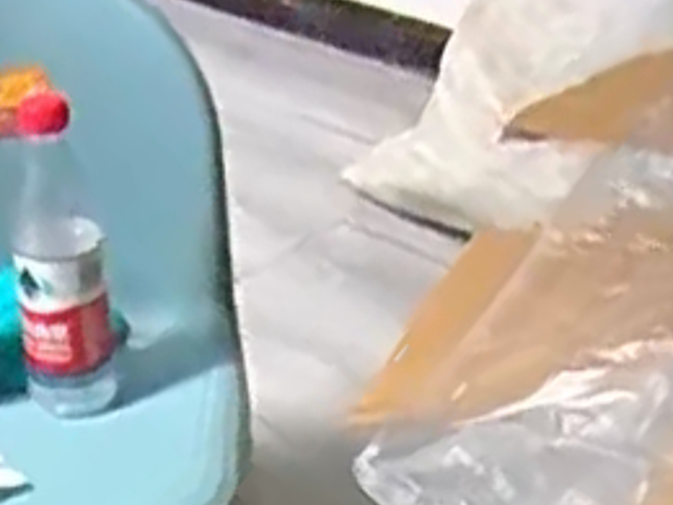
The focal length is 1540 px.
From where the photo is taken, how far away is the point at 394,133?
5.710 ft

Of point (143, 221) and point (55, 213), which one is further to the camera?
point (143, 221)

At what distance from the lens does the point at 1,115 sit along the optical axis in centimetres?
103.3

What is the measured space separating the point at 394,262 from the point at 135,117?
653 mm

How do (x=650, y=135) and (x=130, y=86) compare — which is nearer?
(x=650, y=135)

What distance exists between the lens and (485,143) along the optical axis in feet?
5.202

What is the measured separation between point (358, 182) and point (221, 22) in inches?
17.08

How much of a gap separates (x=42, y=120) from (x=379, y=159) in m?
0.834

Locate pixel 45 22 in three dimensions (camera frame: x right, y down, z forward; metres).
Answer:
(-0.222, -0.176, 1.162)

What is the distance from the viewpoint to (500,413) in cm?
70.5

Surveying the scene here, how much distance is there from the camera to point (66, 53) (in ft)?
3.760

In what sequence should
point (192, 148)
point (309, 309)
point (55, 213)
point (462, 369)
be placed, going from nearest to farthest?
point (462, 369)
point (55, 213)
point (192, 148)
point (309, 309)

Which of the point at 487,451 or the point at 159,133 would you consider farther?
the point at 159,133

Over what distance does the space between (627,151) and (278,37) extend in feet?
3.927

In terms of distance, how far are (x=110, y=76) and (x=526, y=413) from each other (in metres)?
0.529

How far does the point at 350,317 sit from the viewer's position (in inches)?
62.95

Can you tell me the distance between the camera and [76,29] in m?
1.143

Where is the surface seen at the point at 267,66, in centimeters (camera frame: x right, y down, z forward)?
(-9.0, -24.3, 201.0)

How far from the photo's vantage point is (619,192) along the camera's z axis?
0.853 meters

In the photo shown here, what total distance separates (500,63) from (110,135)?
1.843 ft

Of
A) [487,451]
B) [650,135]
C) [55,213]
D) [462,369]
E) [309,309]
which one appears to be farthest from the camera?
[309,309]

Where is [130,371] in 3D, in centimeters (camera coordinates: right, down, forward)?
(-14.4, 8.4, 107.1)

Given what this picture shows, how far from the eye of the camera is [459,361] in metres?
0.756
